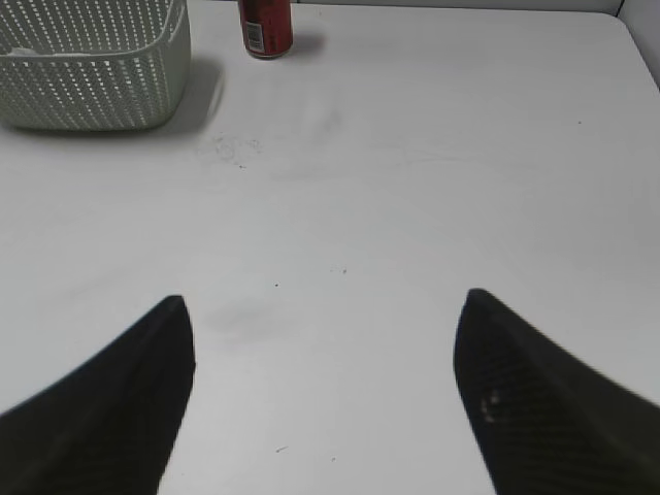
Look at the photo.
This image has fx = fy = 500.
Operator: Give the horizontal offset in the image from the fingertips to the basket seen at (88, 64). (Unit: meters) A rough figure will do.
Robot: Left by 0.18 m
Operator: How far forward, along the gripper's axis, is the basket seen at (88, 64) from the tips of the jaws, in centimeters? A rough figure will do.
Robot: 33 cm
